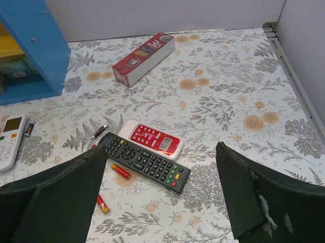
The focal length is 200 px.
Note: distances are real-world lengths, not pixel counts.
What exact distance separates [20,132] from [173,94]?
0.355 m

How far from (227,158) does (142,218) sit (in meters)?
0.257

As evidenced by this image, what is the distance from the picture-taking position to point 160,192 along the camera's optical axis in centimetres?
35.1

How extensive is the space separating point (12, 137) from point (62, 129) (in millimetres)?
99

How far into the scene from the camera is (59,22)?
2.065 ft

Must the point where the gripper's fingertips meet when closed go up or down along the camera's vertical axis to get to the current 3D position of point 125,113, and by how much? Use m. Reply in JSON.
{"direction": "up", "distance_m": 0.044}

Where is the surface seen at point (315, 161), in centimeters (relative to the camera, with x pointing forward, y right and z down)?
(35.9, 27.8, 6.8)

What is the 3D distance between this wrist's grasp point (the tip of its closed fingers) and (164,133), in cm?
25.3

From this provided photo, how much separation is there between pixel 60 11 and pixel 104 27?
13.2 cm

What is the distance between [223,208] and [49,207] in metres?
0.310

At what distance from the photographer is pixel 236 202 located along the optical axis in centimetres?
10.8

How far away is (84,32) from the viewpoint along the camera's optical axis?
665mm

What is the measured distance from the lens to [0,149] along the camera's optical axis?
1.347 ft

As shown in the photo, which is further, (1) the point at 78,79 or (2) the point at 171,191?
(1) the point at 78,79

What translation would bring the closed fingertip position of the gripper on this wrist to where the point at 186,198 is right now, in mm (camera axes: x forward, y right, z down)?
(192, 42, 110)

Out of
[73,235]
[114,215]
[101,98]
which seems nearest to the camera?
[73,235]

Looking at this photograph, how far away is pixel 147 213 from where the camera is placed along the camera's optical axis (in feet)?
1.095

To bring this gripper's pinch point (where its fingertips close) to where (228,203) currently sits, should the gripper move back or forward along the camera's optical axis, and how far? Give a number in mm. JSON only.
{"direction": "back", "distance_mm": 28}

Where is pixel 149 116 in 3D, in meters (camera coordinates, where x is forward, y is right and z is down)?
(0.452, -0.031, -0.016)

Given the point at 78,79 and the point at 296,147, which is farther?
the point at 78,79

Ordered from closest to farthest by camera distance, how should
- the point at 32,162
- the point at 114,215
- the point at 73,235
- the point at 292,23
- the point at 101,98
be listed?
the point at 73,235, the point at 114,215, the point at 32,162, the point at 101,98, the point at 292,23

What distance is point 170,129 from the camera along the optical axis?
0.428 m

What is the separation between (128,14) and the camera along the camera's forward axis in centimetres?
62.3

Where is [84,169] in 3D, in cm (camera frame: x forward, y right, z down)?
(10.9, -4.3, 2.5)

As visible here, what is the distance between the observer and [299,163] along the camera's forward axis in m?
0.358

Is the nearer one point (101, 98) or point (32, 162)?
point (32, 162)

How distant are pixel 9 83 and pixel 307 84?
78.2cm
